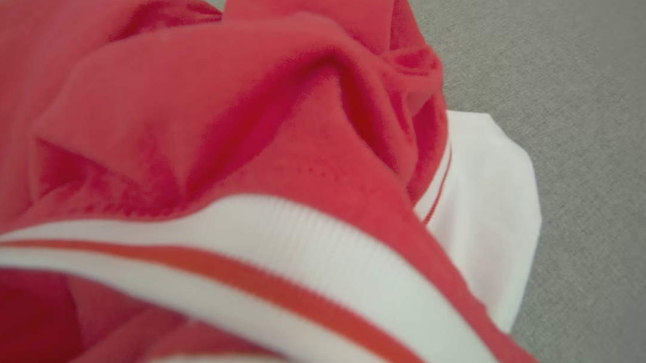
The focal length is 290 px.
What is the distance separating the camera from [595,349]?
106 mm

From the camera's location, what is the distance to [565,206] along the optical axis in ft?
0.428

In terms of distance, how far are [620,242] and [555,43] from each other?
0.409 ft

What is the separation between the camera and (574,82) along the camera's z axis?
16.3 cm

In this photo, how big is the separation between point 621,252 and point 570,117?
0.073 m

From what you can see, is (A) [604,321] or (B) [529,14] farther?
(B) [529,14]

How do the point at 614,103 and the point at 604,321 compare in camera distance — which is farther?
the point at 614,103

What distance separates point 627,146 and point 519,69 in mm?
70

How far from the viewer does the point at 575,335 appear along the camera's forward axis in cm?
10.8

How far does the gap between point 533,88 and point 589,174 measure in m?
0.055

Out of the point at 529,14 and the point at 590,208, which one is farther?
the point at 529,14

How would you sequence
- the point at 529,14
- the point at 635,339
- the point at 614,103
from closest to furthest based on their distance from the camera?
the point at 635,339 < the point at 614,103 < the point at 529,14

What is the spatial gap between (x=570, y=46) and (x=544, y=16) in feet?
0.095

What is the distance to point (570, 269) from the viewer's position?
0.119 meters

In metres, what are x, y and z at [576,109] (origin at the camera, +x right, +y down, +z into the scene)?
(0.139, -0.040, 0.156)

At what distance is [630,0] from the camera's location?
205mm

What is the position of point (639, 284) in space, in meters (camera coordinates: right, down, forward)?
(0.140, 0.046, 0.119)

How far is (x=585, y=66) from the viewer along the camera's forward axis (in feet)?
0.554

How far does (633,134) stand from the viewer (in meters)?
0.151

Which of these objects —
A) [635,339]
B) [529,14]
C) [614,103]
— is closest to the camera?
[635,339]

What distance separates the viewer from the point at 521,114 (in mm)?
153

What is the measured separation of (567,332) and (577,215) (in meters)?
0.053

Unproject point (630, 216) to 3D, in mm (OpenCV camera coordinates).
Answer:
(147, 17, 131)
